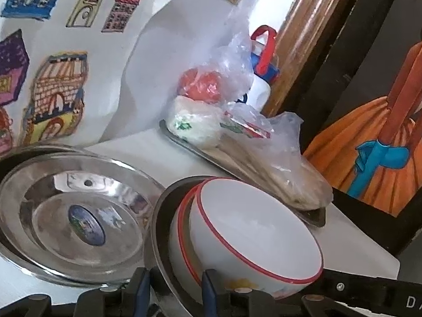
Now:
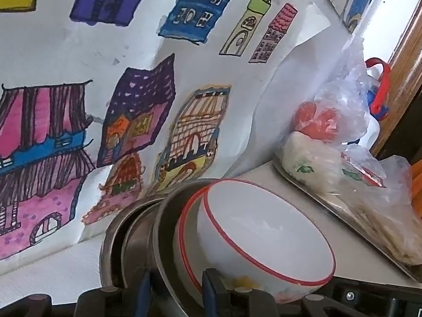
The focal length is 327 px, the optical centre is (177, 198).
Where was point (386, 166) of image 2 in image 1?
[275, 122]
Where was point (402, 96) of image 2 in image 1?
[295, 59]
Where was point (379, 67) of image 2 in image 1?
[267, 33]
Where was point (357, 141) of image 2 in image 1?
[242, 100]
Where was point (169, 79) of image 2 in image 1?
[20, 49]
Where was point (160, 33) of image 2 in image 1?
[2, 15]
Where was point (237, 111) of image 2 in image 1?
[101, 75]
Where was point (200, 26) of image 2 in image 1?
[42, 6]
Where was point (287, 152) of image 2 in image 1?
[171, 114]
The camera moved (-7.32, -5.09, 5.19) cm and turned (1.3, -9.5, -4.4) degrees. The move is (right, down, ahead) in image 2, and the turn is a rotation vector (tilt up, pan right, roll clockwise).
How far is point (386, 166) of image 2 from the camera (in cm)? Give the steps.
In image 1: (275, 122)
Lens distortion: too large to triangulate
Depth ≈ 43.7 cm
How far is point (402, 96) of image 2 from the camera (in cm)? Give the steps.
In image 1: (295, 59)
Lens distortion: too large to triangulate
Depth ≈ 47.5 cm
